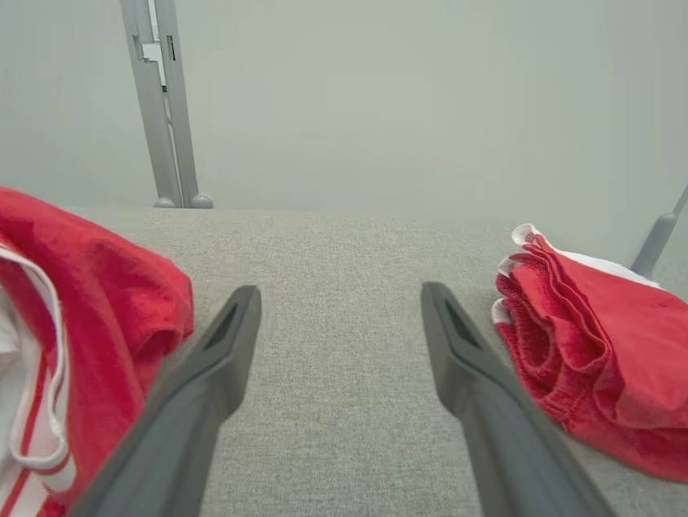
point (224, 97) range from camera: 66 centimetres
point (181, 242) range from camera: 35 centimetres
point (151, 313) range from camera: 19 centimetres
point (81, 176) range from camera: 69 centimetres
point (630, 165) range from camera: 79 centimetres
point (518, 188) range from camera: 79 centimetres
